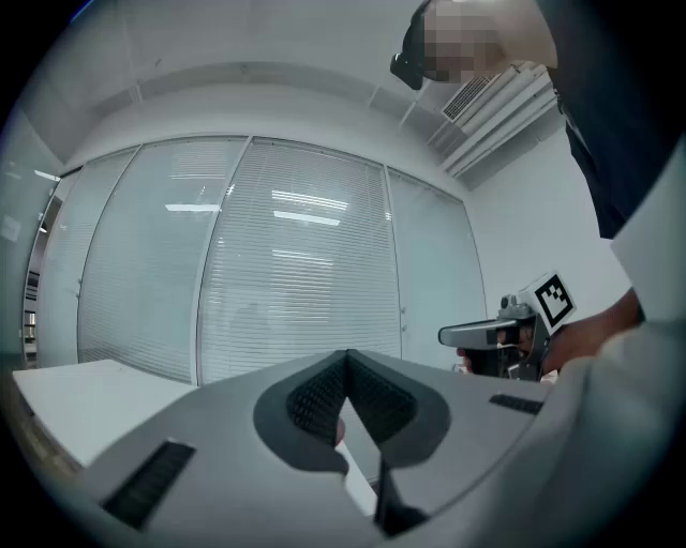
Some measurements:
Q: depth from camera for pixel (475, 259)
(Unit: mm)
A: 1011 millimetres.
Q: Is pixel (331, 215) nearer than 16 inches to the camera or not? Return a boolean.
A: False
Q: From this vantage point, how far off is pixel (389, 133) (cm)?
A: 106.4 centimetres.
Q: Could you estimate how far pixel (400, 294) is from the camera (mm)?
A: 775 millimetres.
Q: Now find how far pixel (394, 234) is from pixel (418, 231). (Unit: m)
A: 0.185 metres.
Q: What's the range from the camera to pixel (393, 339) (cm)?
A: 73.7 centimetres.
